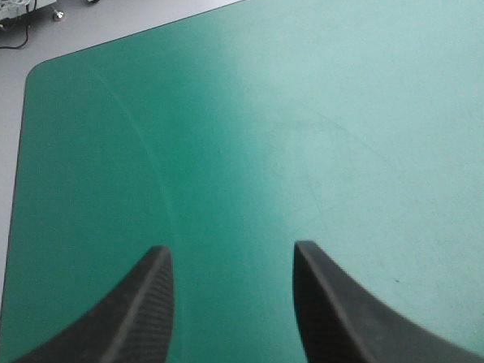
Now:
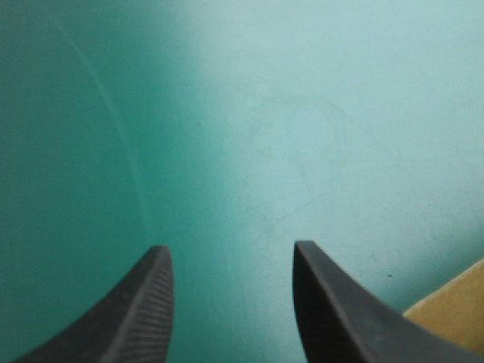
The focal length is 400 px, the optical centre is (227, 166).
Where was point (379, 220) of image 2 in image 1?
[385, 229]
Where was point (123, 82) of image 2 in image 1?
[153, 120]
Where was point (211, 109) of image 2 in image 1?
[229, 138]
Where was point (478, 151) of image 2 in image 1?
[480, 159]
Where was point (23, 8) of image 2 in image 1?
[72, 65]
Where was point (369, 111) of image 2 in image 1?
[373, 129]
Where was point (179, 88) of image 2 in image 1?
[201, 122]
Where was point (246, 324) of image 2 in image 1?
[264, 327]
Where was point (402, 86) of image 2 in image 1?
[403, 104]
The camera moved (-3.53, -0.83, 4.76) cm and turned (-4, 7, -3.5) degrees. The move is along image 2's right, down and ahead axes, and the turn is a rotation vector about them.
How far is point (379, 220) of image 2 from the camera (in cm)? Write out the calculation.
Same point in image 1: (385, 229)
Lens distortion: small
Without the rotation = (385, 229) rotated by (4, -7, 3.5) degrees = (327, 206)
Shift in x = 327 - 379 = -52 px
Pixels from centre = 327 - 227 = 100 px
Depth = (focal length * move right - pixels from centre * move ahead) / shift = (400 * (-3.53) - 100 * 4.76) / (-52) = (-1412 - 476) / (-52) = -1888 / (-52) = 36.3 cm
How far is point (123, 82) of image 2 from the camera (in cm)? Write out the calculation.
Same point in image 1: (153, 120)
Lens distortion: small
Without the rotation = (153, 120) rotated by (4, -7, 3.5) degrees = (104, 83)
Shift in x = 104 - 123 = -19 px
Pixels from centre = 104 - 227 = -123 px
Depth = (focal length * move right - pixels from centre * move ahead) / shift = (400 * (-3.53) - (-123) * 4.76) / (-19) = (-1412 - (-585.48)) / (-19) = -826.52 / (-19) = 43.5 cm
